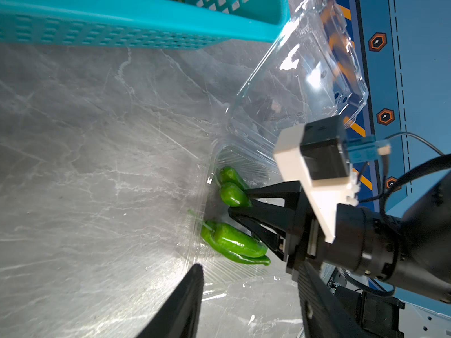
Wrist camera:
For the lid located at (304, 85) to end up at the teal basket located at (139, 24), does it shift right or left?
left
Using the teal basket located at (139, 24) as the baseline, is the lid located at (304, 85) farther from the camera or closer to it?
farther
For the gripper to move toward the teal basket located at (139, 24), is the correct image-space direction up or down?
up
